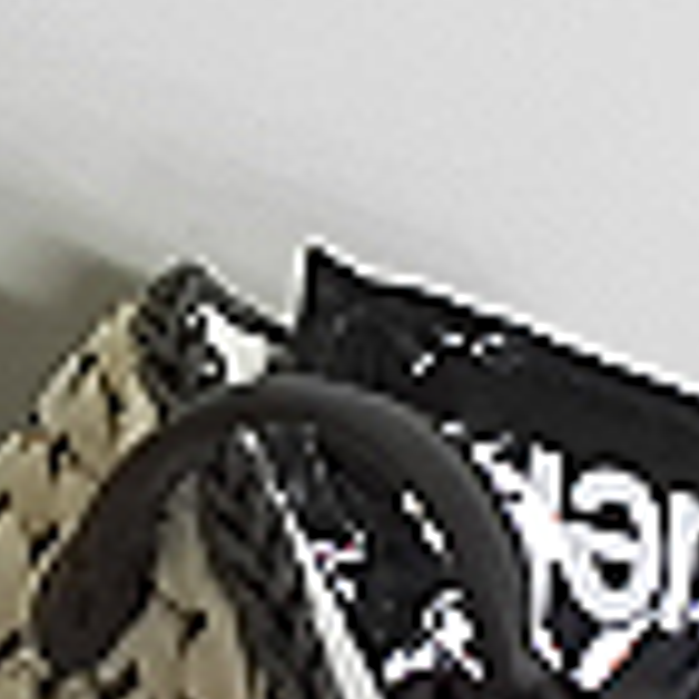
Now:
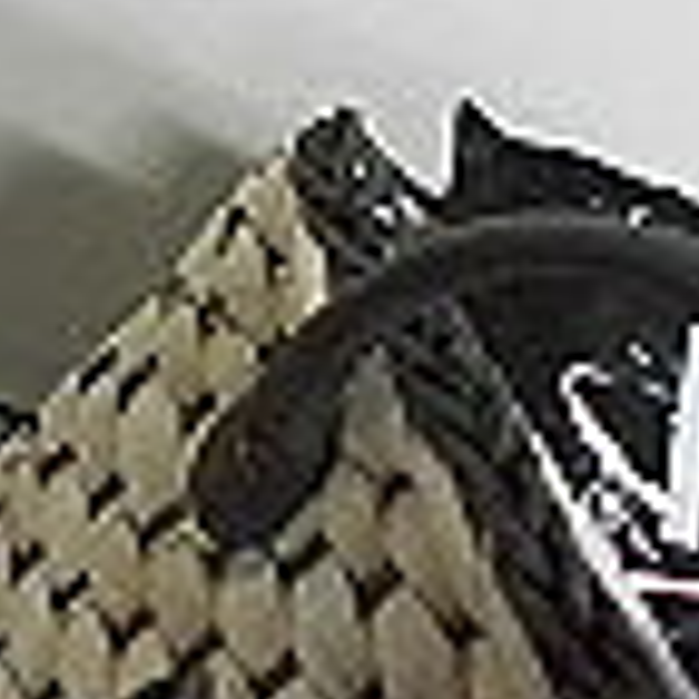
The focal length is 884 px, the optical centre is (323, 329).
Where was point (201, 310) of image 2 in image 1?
[53, 448]
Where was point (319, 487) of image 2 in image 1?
[135, 621]
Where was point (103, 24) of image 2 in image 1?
out of view
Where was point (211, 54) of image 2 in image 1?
[98, 180]
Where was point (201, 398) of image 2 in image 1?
[49, 529]
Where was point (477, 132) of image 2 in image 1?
[326, 273]
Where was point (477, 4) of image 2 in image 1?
[349, 132]
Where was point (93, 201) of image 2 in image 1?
out of view
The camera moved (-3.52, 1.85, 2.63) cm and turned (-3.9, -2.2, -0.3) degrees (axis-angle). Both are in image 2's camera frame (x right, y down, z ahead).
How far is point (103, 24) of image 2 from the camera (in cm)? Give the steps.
Match in image 1: out of view, so can't triangulate
Depth ≈ 31.2 cm
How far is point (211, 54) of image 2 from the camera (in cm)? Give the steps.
Match in image 1: (98, 180)
Lens distortion: small
With the camera's turn undone = (98, 180) rotated by (3.9, 2.2, 0.3) degrees = (132, 118)
Parallax in x = 132 - 211 = -79 px
Pixels from centre = 132 - 323 = -191 px
Depth = (focal length * move right - pixels from centre * move ahead) / parallax = (884 * (-3.52) - (-191) * 2.63) / (-79) = (-3111.68 - (-502.33)) / (-79) = -2609.35 / (-79) = 33.0 cm
